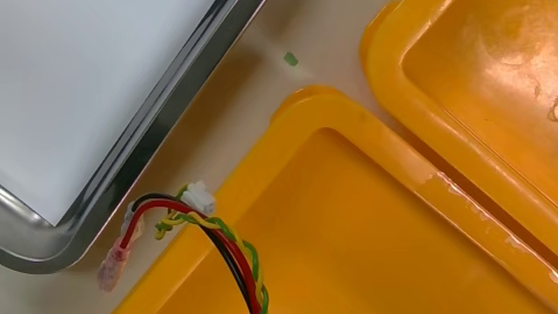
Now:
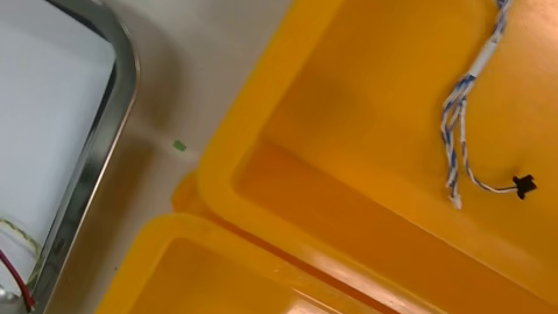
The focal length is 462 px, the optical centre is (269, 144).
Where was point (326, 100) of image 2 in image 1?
[463, 25]
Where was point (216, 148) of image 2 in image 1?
[401, 17]
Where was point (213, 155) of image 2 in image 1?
[396, 25]
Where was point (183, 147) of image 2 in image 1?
[294, 62]
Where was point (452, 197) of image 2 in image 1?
out of view
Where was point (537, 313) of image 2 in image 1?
out of view
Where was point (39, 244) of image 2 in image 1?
[95, 163]
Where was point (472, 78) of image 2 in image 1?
out of view
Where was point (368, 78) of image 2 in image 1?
[511, 6]
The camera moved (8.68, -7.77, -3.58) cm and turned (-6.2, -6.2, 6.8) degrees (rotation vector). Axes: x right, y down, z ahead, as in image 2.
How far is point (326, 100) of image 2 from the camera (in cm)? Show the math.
Match in image 1: (463, 25)
Lens distortion: small
Without the rotation = (463, 25) rotated by (6.2, 6.2, -6.8) degrees = (513, -66)
Shift in x = 513 - 326 = 187 px
Pixels from centre = 513 - 269 = 244 px
Depth = (focal length × move right - pixels from centre × move ahead) / shift = (462 × 8.68 - 244 × (-3.58)) / 187 = (4010.16 - (-873.52)) / 187 = 4883.68 / 187 = 26.1 cm
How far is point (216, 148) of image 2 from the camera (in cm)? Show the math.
Match in image 1: (401, 17)
Lens distortion: small
Without the rotation = (401, 17) rotated by (6.2, 6.2, -6.8) degrees = (443, -64)
Shift in x = 443 - 216 = 227 px
Pixels from centre = 443 - 269 = 174 px
Depth = (focal length × move right - pixels from centre × move ahead) / shift = (462 × 8.68 - 174 × (-3.58)) / 227 = (4010.16 - (-622.92)) / 227 = 4633.08 / 227 = 20.4 cm
